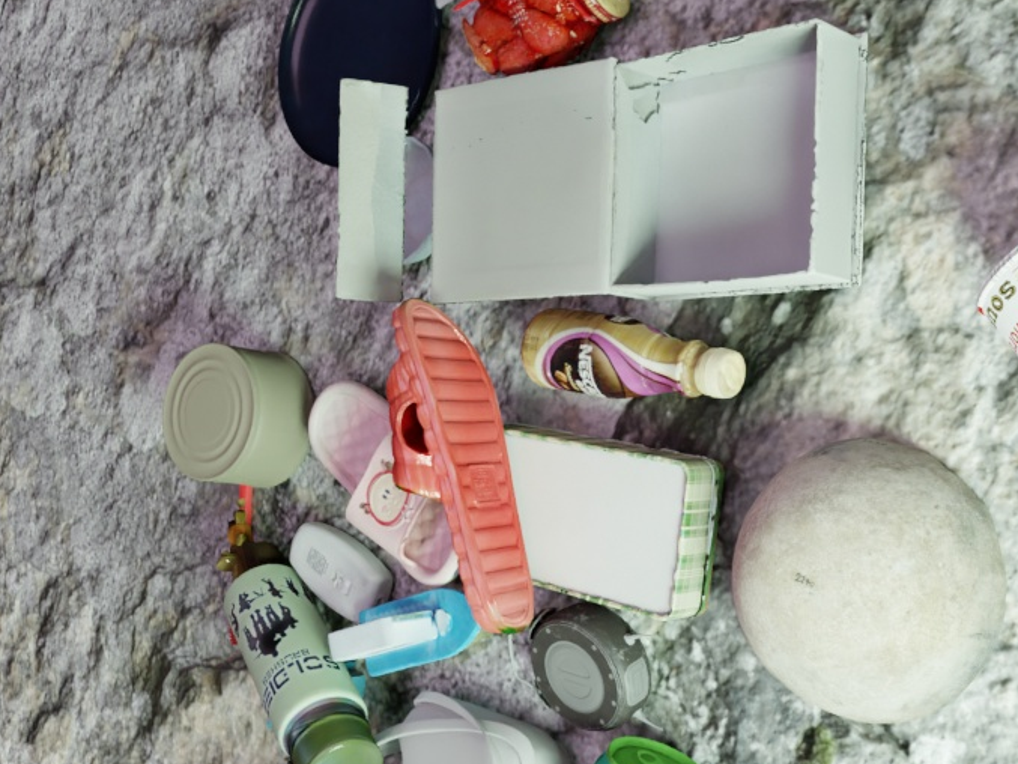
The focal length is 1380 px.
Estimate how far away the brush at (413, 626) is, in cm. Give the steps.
Edges: (331, 654), (473, 615)
Physical size across the view ~ 11.7 cm
Size in the image = sqrt((473 - 331)**2 + (654 - 615)**2) = 147 px
Distance from the camera = focal length * physical size / size in the image = 1380 * 11.7 / 147 = 109.8 cm
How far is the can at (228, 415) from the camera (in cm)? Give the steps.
Edges: (163, 407), (310, 407)
Physical size across the view ~ 13.3 cm
Size in the image = 310 - 163 = 147 px
Distance from the camera = focal length * physical size / size in the image = 1380 * 13.3 / 147 = 124.9 cm
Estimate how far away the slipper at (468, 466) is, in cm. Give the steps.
Edges: (422, 299), (481, 626)
Physical size across the view ~ 23.9 cm
Size in the image = sqrt((481 - 422)**2 + (626 - 299)**2) = 332 px
Distance from the camera = focal length * physical size / size in the image = 1380 * 23.9 / 332 = 99.3 cm
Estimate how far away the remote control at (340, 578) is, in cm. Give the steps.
Edges: (299, 527), (381, 603)
Physical size across the view ~ 9.7 cm
Size in the image = sqrt((381 - 299)**2 + (603 - 527)**2) = 112 px
Distance from the camera = focal length * physical size / size in the image = 1380 * 9.7 / 112 = 119.5 cm
